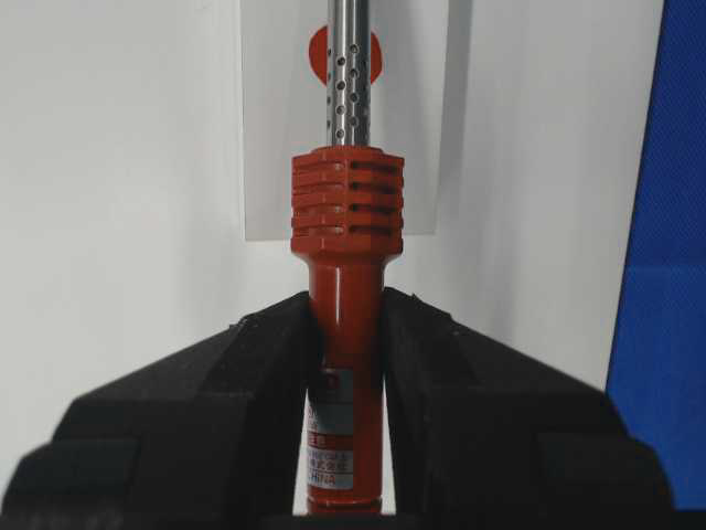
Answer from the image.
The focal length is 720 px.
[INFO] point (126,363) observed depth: 22.0 cm
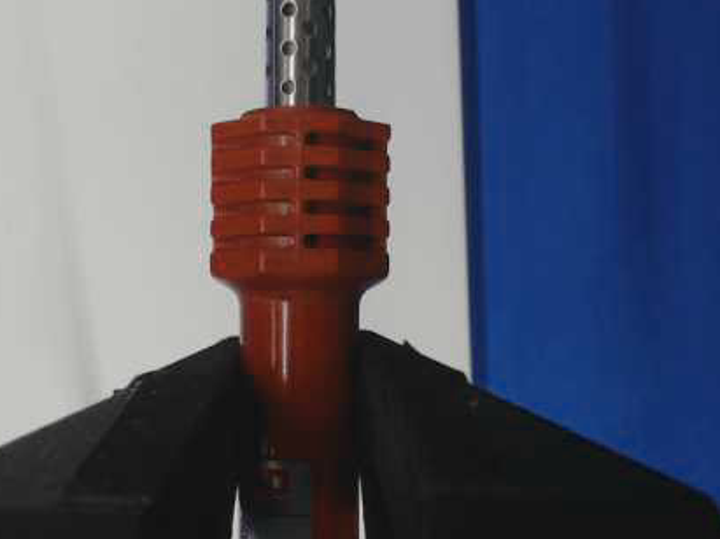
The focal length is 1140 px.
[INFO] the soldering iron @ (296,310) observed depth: 14.9 cm
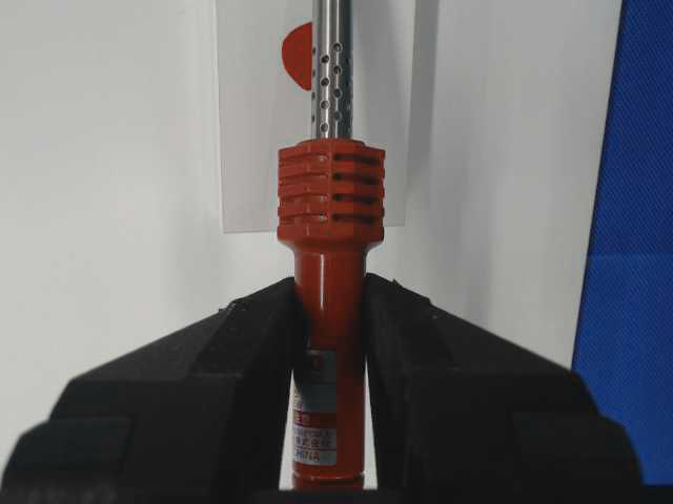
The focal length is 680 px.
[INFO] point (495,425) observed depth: 7.7 cm
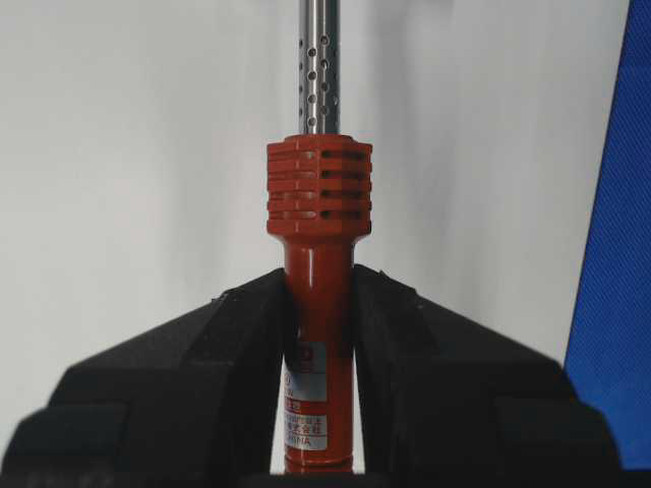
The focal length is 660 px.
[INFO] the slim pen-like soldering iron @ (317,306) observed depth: 15.0 cm
